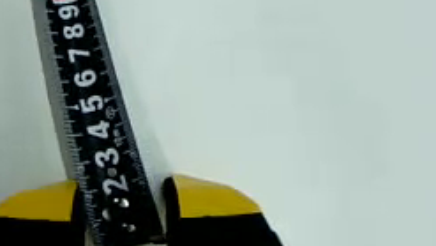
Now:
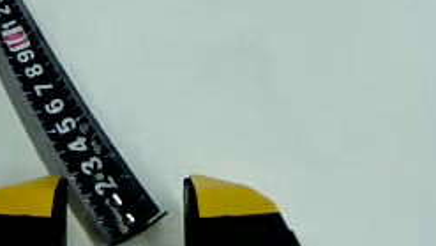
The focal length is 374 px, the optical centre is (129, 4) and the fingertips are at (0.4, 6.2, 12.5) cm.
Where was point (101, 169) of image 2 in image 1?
[116, 164]
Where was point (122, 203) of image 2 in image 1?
[127, 208]
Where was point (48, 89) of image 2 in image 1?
[83, 56]
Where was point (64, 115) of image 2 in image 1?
[92, 92]
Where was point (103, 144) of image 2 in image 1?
[125, 137]
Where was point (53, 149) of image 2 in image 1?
[70, 129]
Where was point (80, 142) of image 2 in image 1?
[101, 127]
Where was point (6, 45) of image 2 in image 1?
out of view
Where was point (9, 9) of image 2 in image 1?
out of view
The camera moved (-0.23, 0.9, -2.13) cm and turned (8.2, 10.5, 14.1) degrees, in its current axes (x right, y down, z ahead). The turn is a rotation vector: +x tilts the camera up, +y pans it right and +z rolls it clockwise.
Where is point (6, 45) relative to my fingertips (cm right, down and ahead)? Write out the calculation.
Match in image 1: out of view, so can't triangulate
Estimated depth: about 17.0 cm
Right of the camera: about -5.8 cm
Down from the camera: about 1.9 cm
Offset = (right, down, depth) - fingertips = (-5.8, 1.9, 17.0) - (0.4, 6.2, 12.5) = (-6.2, -4.3, 4.5) cm
Between the fingers? no
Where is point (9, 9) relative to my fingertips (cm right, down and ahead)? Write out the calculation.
Match in image 1: out of view, so can't triangulate
Estimated depth: about 18.3 cm
Right of the camera: about -6.1 cm
Down from the camera: about 0.3 cm
Offset = (right, down, depth) - fingertips = (-6.1, 0.3, 18.3) - (0.4, 6.2, 12.5) = (-6.5, -5.9, 5.8) cm
Between the fingers? no
